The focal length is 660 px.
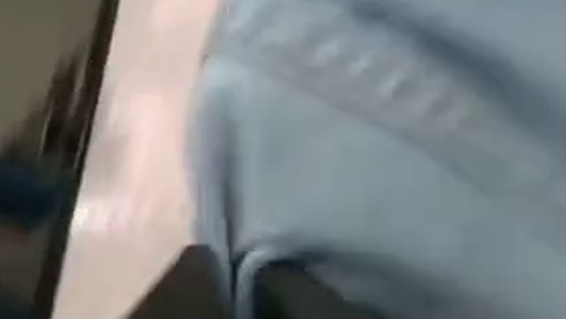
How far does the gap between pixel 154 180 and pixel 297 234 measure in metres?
0.435

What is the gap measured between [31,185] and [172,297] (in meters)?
1.274

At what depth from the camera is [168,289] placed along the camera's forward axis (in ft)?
0.277

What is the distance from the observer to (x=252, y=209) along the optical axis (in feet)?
0.346

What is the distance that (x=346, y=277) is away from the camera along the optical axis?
0.359 feet

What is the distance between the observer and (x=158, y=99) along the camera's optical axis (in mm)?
551

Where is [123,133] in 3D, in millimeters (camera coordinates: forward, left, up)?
(553, 137, 22)

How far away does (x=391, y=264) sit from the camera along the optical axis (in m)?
0.111

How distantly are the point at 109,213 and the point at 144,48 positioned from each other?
0.151 metres

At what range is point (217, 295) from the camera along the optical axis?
88 mm

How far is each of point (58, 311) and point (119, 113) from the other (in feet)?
0.577

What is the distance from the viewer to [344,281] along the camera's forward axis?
11.0 centimetres

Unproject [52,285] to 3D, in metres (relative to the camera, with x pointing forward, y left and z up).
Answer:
(0.531, 0.195, -0.106)

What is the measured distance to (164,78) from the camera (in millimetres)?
554

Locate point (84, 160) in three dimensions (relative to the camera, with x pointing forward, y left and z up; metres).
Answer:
(0.559, 0.174, -0.001)

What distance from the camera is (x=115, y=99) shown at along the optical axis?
568mm
